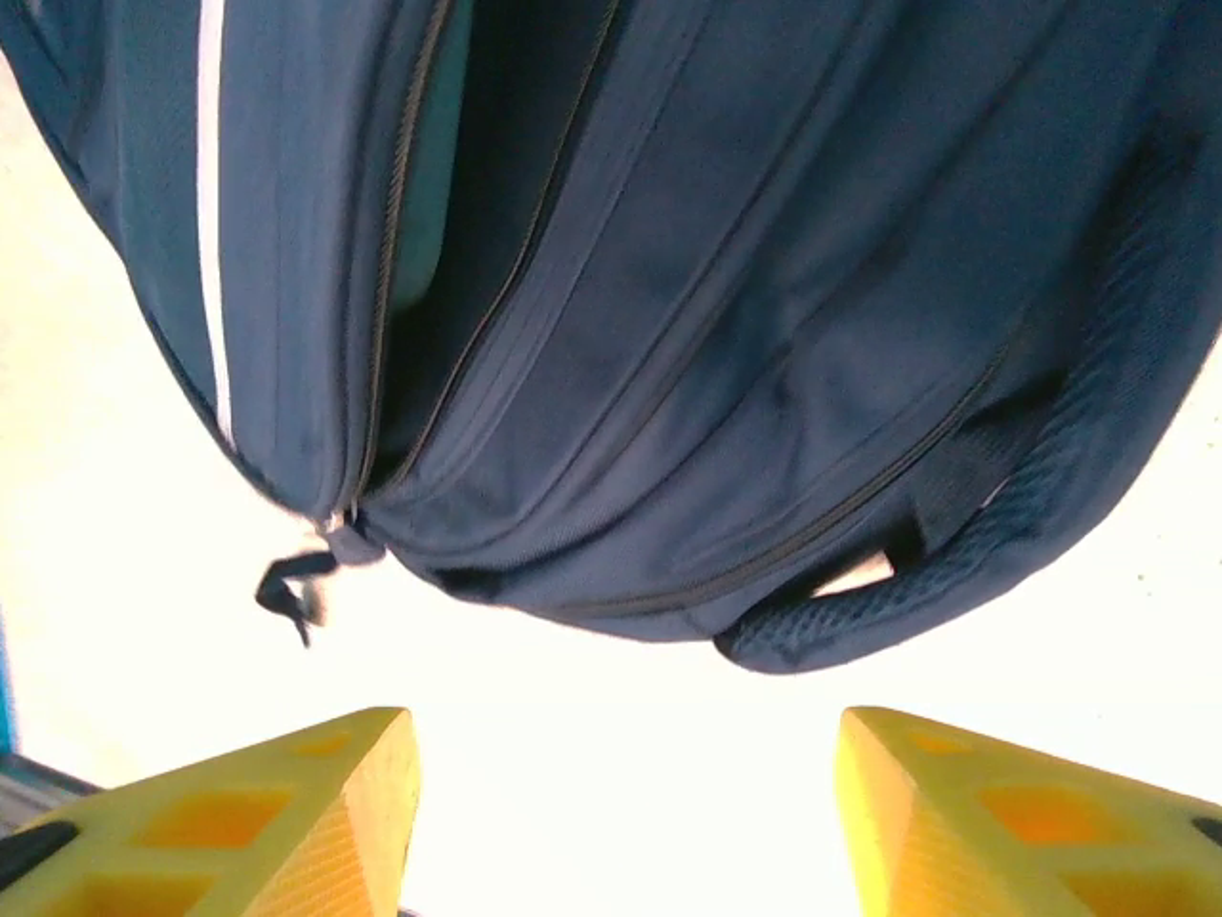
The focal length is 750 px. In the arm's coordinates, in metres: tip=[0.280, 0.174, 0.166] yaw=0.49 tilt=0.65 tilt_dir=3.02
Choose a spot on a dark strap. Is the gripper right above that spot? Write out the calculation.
Dark strap: pixel (1152, 329)
Where the gripper would land: (842, 576)
Offset right in the image ≈ 0.057 m
Offset up in the image ≈ 0.054 m
Image right, in the arm's axes = (cos(yaw), sin(yaw)) = (cos(0.49), sin(0.49)) = (0.882, 0.471)
Image up, in the arm's axes = (-sin(yaw), cos(yaw)) = (-0.471, 0.882)
Move = offset right * image right + offset up * image up = 0.057 * (0.882, 0.471) + 0.054 * (-0.471, 0.882) = (0.025, 0.074) m
Target = tip + move = (0.280, 0.174) + (0.025, 0.074) = (0.305, 0.248) m
Distance to move = sqrt(0.025^2 + 0.074^2) = 0.078 m
Lined up (within 0.02 m)? 0.078 >= 0.02, so no
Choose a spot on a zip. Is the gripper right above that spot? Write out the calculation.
Zip: pixel (736, 581)
Where the gripper would land: (842, 576)
Offset right in the image ≈ -0.022 m
Offset up in the image ≈ -0.002 m
Image right, in the arm's axes = (cos(yaw), sin(yaw)) = (cos(0.49), sin(0.49)) = (0.882, 0.471)
Image up, in the arm's axes = (-sin(yaw), cos(yaw)) = (-0.471, 0.882)
Move = offset right * image right + offset up * image up = -0.022 * (0.882, 0.471) + (-0.002) * (-0.471, 0.882) = (-0.018, -0.012) m
Target = tip + move = (0.280, 0.174) + (-0.018, -0.012) = (0.262, 0.162) m
Distance to move = sqrt((-0.018)^2 + (-0.012)^2) = 0.022 m
Lined up (within 0.02 m)? 0.022 >= 0.02, so no
